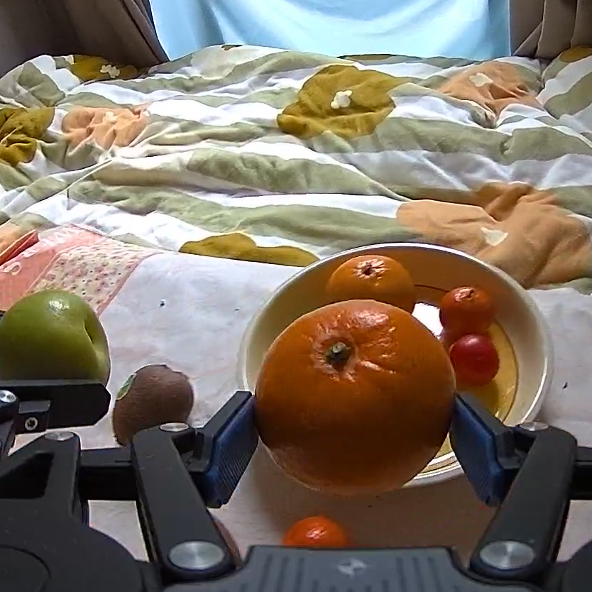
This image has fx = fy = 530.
width across the large orange at pixel column 355, row 390	0.048 metres
which farther the cherry tomato at pixel column 474, row 354 or the large orange at pixel column 355, row 390	The cherry tomato
